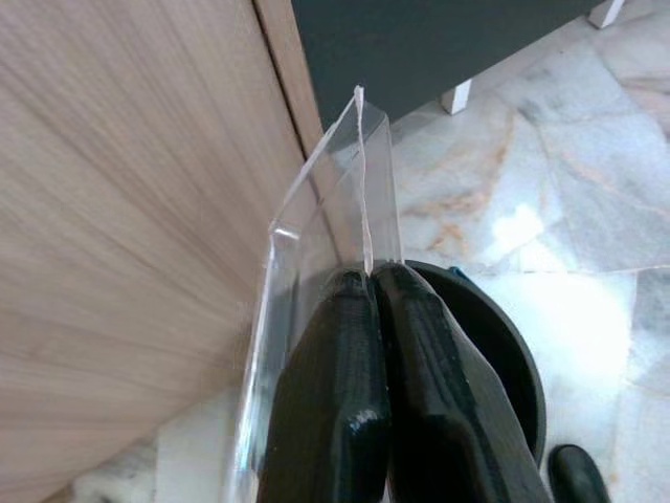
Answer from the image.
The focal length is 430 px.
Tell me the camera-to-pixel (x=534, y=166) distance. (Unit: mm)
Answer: Approx. 834 millimetres
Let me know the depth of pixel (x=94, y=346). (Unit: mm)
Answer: Approx. 344 millimetres
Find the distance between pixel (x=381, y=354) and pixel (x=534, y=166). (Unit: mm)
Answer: Approx. 880 millimetres
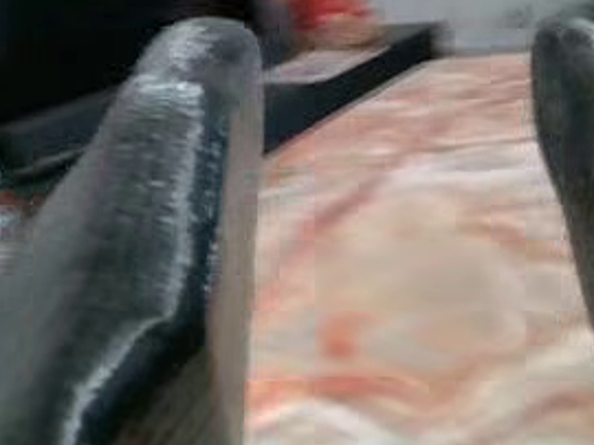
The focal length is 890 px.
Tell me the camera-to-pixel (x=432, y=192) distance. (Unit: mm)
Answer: Approx. 808 millimetres
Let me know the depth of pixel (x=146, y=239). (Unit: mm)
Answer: Approx. 62 millimetres
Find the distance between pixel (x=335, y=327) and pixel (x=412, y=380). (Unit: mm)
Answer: Approx. 85 millimetres
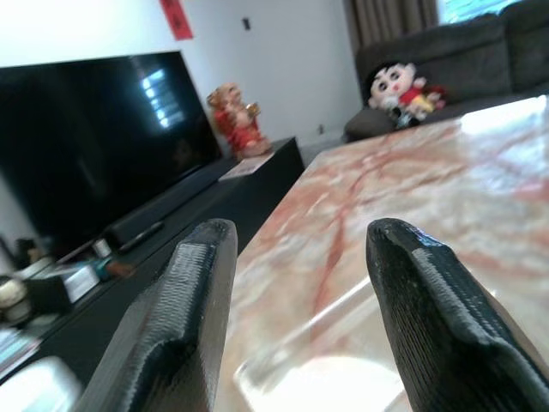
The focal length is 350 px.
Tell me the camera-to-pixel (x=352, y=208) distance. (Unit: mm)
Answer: Approx. 515 millimetres
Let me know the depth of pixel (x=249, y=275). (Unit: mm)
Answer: Approx. 439 millimetres
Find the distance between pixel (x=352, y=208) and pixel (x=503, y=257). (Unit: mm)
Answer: Approx. 229 millimetres
